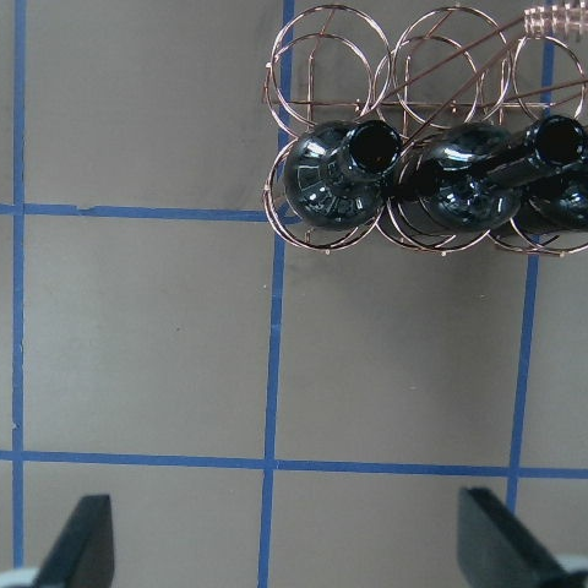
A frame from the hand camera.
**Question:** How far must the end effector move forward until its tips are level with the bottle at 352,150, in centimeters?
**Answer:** 12.2

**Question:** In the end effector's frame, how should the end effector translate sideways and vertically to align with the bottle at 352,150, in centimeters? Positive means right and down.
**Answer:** [4.2, -11.7]

